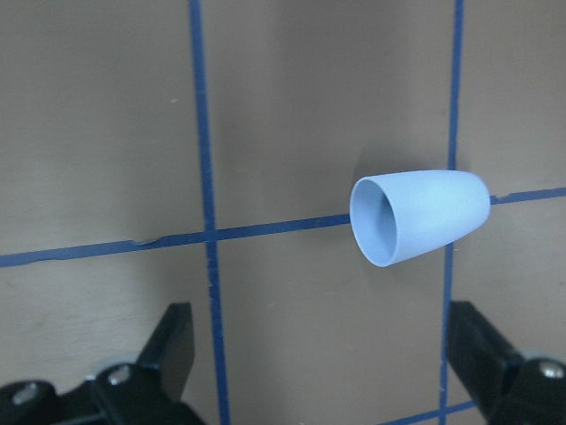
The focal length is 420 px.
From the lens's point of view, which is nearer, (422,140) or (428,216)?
(428,216)

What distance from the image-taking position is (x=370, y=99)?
38.5 centimetres

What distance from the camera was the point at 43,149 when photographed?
330 millimetres

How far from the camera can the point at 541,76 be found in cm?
42.3

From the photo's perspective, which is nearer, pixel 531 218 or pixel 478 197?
pixel 478 197

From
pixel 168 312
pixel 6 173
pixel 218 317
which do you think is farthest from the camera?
pixel 218 317

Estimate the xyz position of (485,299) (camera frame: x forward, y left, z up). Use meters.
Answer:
(0.459, -0.221, -0.095)

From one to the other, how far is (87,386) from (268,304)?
1.002ft

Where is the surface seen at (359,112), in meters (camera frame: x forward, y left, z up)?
(0.386, -0.070, 0.091)

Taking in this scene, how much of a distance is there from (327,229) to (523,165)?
22.3 cm

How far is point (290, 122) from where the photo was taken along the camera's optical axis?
1.221 feet

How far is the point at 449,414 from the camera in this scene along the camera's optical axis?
478mm

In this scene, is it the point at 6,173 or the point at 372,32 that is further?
the point at 372,32

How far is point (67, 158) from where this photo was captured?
0.335 metres

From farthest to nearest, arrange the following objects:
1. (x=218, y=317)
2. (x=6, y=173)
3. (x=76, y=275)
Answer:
(x=218, y=317)
(x=76, y=275)
(x=6, y=173)

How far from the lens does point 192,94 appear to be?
1.143 ft

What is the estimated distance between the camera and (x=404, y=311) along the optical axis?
0.437 meters

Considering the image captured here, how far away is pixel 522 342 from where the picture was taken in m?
0.483

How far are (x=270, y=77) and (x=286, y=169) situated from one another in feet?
0.261

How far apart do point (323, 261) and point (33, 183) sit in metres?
0.255

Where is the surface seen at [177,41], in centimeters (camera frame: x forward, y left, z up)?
(33.8, 8.4, 13.7)

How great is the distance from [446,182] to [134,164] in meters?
0.262

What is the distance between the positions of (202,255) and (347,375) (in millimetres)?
197
